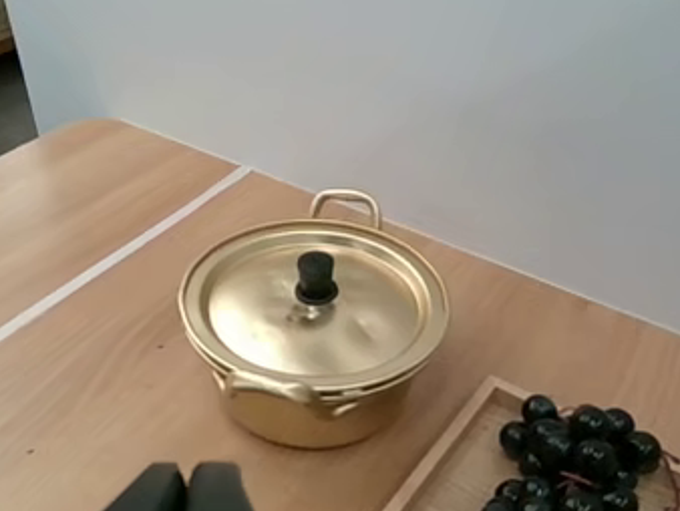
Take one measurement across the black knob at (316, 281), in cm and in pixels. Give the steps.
True size ≈ 3.3 cm
Endpoints: (316, 252), (316, 304)
Size in the image = 304 − 252 = 52 px
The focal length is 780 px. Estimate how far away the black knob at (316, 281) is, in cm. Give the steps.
Depth = focal length × true size / size in the image = 780 × 3.3 / 52 = 49.5 cm
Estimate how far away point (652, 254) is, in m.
0.56
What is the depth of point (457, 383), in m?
0.54
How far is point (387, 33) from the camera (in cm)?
59.4
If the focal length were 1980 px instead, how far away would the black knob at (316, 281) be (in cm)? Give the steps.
Depth = focal length × true size / size in the image = 1980 × 3.3 / 52 = 125.7 cm
